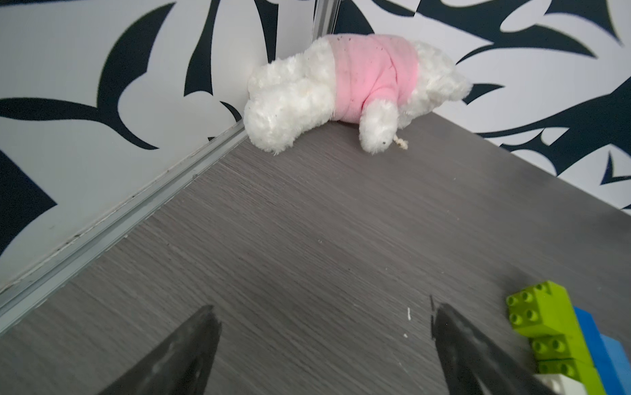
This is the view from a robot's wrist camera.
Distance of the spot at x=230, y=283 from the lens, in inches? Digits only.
7.5
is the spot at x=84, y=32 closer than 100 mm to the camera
nope
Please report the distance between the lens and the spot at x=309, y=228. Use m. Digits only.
0.236
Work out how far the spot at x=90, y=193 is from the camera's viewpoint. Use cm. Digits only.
23.0
